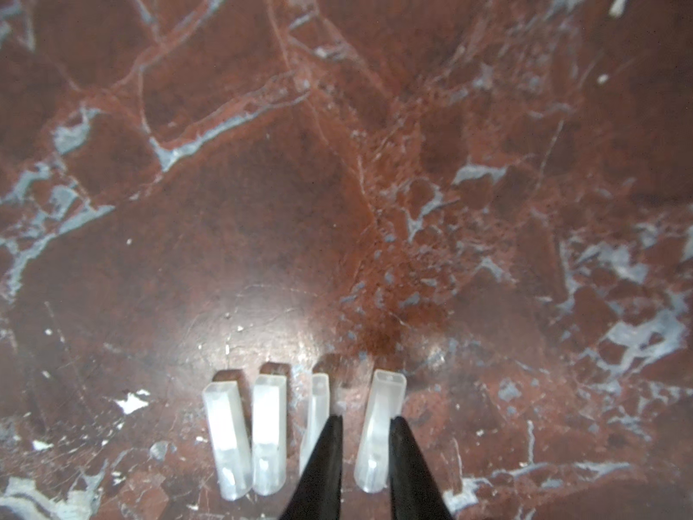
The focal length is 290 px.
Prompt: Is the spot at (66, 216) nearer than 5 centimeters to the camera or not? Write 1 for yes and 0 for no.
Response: 0

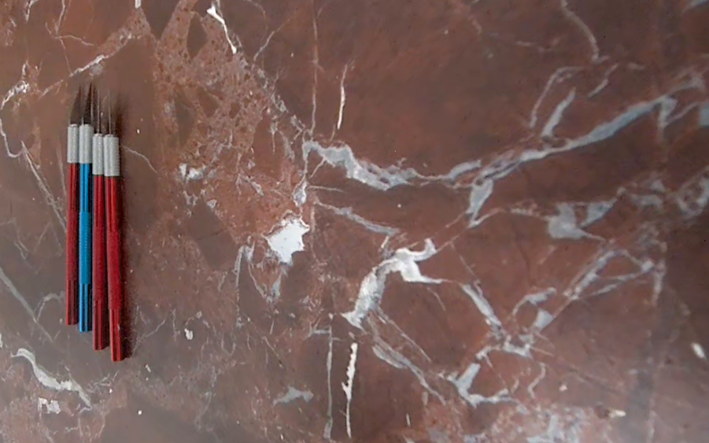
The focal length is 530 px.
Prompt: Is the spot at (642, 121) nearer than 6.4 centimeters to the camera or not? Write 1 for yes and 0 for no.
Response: 0

